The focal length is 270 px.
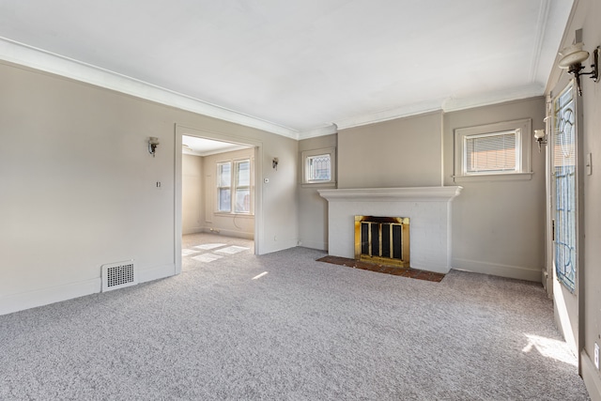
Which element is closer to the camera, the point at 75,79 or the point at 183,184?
the point at 75,79

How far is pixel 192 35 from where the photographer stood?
2504 millimetres

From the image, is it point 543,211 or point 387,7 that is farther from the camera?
point 543,211

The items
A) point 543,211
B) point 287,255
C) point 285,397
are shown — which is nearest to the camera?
point 285,397

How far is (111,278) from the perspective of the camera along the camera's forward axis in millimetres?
3383

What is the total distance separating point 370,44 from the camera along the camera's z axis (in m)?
2.67

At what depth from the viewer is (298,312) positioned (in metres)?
2.75

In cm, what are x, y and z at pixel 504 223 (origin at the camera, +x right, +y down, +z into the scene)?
(298, 34, 389)

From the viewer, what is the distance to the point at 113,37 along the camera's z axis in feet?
8.30

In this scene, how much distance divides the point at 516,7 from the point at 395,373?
2943mm

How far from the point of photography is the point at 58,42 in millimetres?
2639

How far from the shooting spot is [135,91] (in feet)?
11.7

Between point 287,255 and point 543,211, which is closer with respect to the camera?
point 543,211

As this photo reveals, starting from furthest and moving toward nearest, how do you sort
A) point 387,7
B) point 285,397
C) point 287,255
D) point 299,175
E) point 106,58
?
point 299,175 > point 287,255 > point 106,58 > point 387,7 > point 285,397

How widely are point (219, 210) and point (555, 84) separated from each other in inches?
310

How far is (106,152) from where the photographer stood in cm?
335

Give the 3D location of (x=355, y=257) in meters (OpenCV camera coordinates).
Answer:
(1.03, 1.07, 5.00)

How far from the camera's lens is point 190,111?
4215 mm

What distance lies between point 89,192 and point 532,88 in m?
5.92

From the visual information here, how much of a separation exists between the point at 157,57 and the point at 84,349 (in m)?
2.85

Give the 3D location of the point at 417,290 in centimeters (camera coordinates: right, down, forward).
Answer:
(148, 114, 338)

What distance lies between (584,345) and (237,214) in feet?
23.8

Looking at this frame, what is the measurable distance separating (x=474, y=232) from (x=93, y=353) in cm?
479
